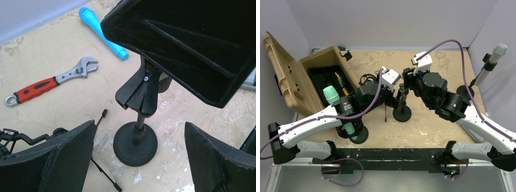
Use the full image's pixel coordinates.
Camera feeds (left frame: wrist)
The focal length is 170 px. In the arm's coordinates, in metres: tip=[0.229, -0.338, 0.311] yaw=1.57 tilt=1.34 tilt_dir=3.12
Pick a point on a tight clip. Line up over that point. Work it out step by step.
Tight clip: at (139, 94)
Going straight down, the gripper lands at: (135, 166)
Offset right in the image ≈ -0.002 m
Offset up in the image ≈ 0.027 m
Image right, in the arm's axes = (cos(yaw), sin(yaw)) = (cos(1.57), sin(1.57)) = (0.001, 1.000)
Image up, in the arm's axes = (-sin(yaw), cos(yaw)) = (-1.000, 0.001)
Move = offset right * image right + offset up * image up = -0.002 * (0.001, 1.000) + 0.027 * (-1.000, 0.001) = (-0.027, -0.002) m
Target = tip + move = (0.229, -0.338) + (-0.027, -0.002) = (0.202, -0.340) m
Distance to move = sqrt((-0.027)^2 + (-0.002)^2) = 0.027 m
Lined up already (within 0.02 m)? 0.027 >= 0.02, so no
